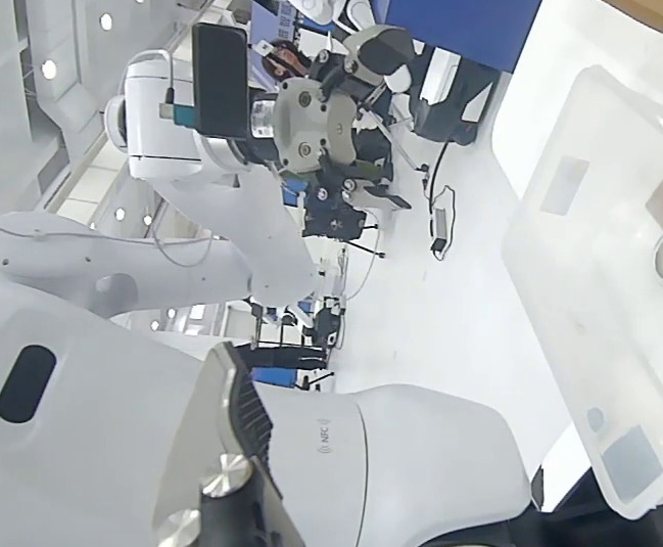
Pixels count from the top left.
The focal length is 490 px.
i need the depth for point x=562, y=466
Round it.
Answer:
The camera is 96 centimetres from point x=562, y=466.
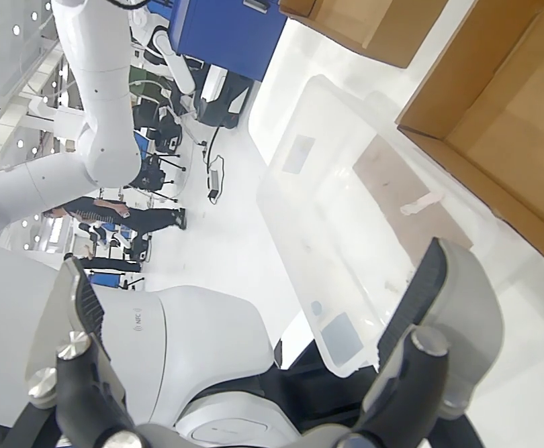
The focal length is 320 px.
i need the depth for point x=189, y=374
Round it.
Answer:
The camera is 45 centimetres from point x=189, y=374.
